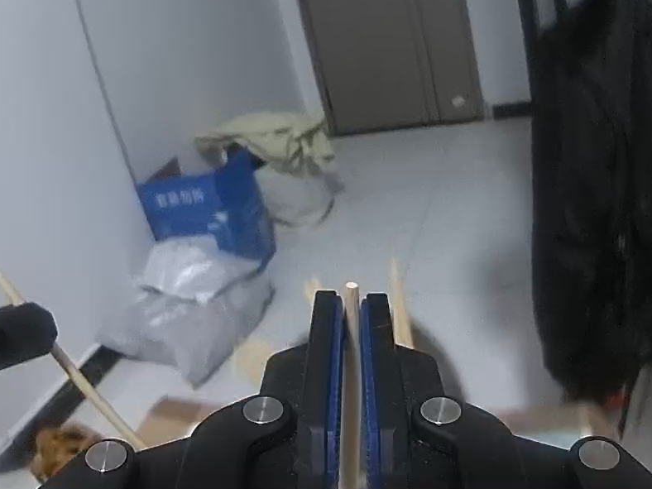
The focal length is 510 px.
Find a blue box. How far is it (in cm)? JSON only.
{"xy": [218, 203], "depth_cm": 140.3}
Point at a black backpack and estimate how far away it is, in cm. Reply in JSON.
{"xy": [609, 144], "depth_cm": 39.9}
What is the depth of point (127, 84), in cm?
144.8
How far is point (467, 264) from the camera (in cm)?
138.5
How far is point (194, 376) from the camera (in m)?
1.090
